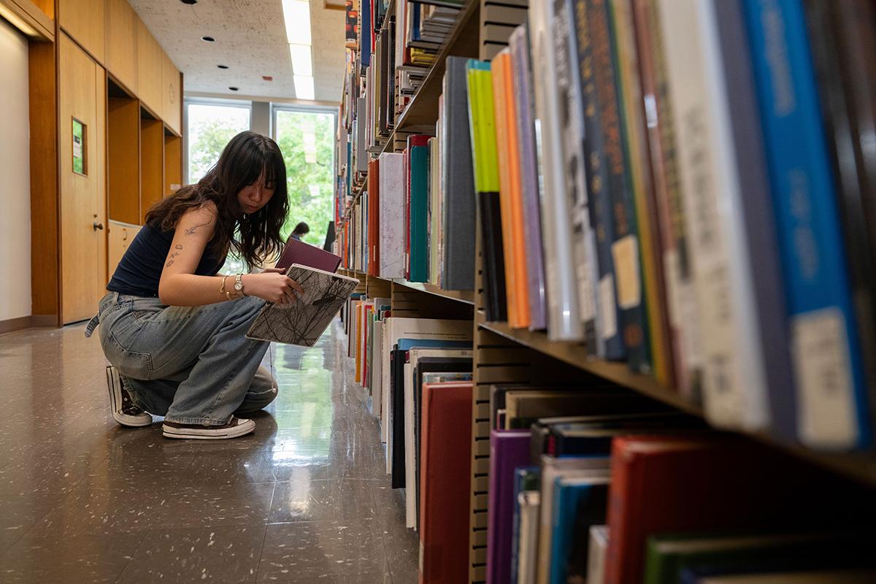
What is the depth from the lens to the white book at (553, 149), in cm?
46.8
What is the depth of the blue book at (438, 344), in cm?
113.8
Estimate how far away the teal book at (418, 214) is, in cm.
108.5
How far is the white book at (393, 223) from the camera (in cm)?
131.9
